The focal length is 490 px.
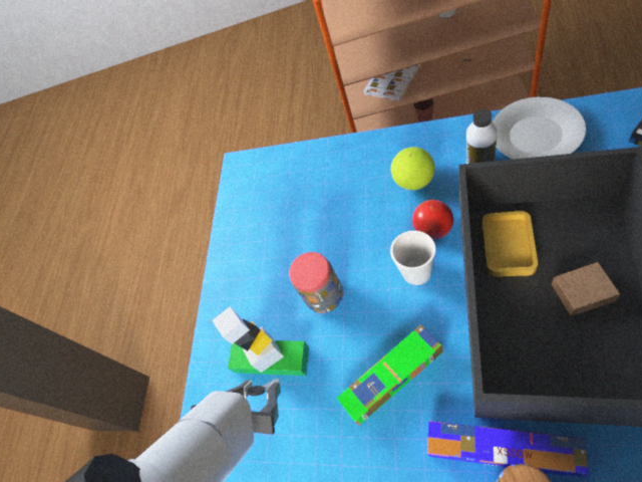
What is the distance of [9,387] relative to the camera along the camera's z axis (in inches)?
50.72

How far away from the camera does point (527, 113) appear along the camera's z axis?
97.9 centimetres

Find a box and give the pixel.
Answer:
(585, 289)

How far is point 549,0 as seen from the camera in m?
1.524

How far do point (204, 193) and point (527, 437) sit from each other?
6.338 feet

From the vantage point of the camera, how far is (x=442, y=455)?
699 mm

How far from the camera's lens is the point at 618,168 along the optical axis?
0.795 meters

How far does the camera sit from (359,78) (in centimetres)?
171.3

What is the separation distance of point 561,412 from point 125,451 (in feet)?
5.451

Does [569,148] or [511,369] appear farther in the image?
[569,148]

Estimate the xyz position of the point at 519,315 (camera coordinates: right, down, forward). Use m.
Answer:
(0.313, 0.119, 0.800)

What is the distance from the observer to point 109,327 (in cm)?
209.9

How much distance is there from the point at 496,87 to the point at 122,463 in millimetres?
2003

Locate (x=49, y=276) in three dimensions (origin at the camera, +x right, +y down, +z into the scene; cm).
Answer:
(-135.2, 17.8, 233.8)

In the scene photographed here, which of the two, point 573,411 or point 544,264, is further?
point 544,264

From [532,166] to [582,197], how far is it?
135 mm

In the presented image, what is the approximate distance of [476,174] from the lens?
832 millimetres

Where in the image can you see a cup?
(413, 255)

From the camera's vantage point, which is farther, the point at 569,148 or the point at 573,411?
the point at 569,148
